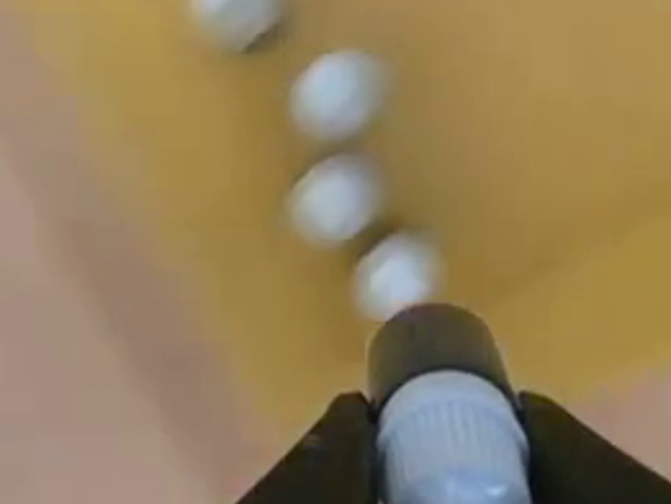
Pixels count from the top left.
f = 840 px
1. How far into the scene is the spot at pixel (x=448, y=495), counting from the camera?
Around 0.080 m
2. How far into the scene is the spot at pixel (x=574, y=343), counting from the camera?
Around 0.232 m
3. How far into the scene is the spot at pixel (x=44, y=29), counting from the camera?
Around 0.220 m
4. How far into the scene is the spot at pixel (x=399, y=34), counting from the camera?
Around 0.218 m
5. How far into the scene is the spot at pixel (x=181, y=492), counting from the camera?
Around 0.241 m
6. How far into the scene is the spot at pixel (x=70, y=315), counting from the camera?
Around 0.232 m
